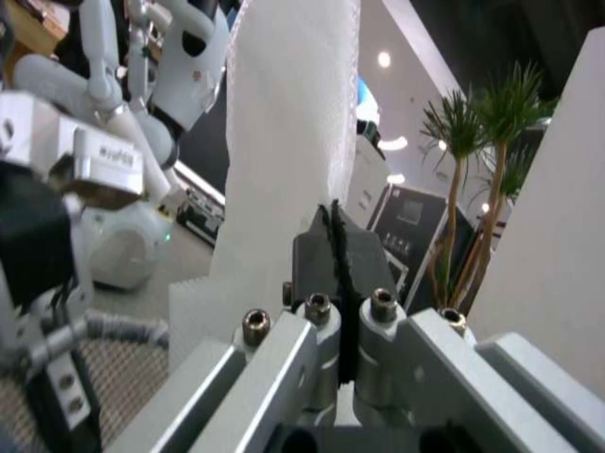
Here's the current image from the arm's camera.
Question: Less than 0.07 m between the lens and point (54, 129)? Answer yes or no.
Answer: no

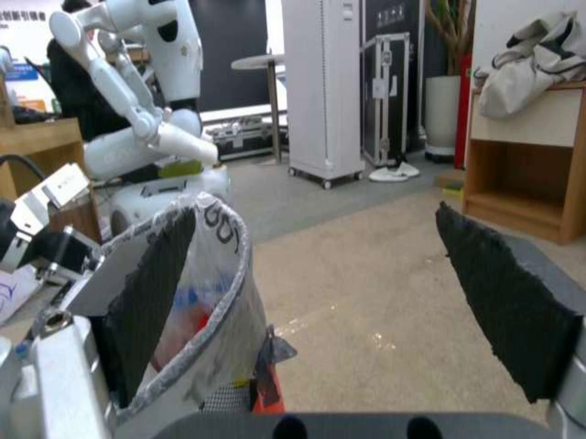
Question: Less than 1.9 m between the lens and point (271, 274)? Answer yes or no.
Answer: yes

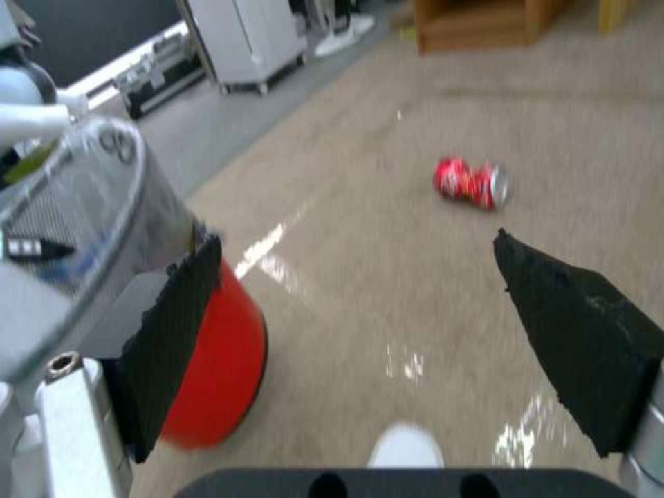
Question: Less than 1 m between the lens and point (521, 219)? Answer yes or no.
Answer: yes

